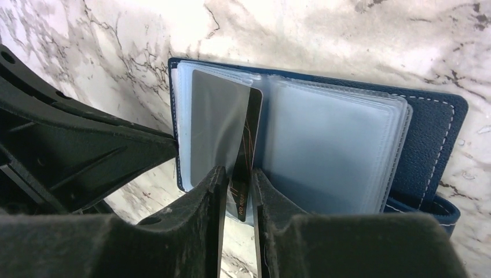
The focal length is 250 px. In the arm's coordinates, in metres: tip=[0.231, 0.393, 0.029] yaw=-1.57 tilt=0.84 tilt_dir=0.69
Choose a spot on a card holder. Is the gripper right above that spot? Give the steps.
Card holder: pixel (430, 132)
Going straight down, the gripper lands at: (238, 172)
Offset right in the picture ≈ 0.089 m
Offset up in the picture ≈ 0.033 m
Picture right, in the arm's axes = (cos(yaw), sin(yaw)) = (cos(-1.57), sin(-1.57)) = (0.001, -1.000)
Picture up, in the arm's axes = (-sin(yaw), cos(yaw)) = (1.000, 0.001)
Move = offset right × picture right + offset up × picture up = 0.089 × (0.001, -1.000) + 0.033 × (1.000, 0.001) = (0.033, -0.089) m
New position = tip + move = (0.231, 0.393) + (0.033, -0.089) = (0.264, 0.304) m
Length of the move = √(0.033² + (-0.089)²) = 0.095 m
Lined up (within 0.02 m)? 0.095 ≥ 0.02, so no
